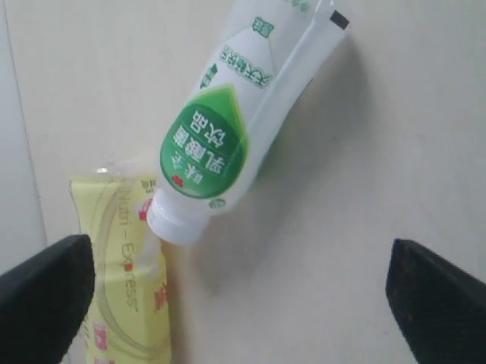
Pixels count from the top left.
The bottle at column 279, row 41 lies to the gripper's right.
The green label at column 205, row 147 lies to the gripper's left.
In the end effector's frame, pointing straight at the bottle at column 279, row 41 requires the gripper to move up.
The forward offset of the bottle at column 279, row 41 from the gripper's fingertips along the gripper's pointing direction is 9.2 cm.
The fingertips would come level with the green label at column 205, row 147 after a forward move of 9.5 cm.
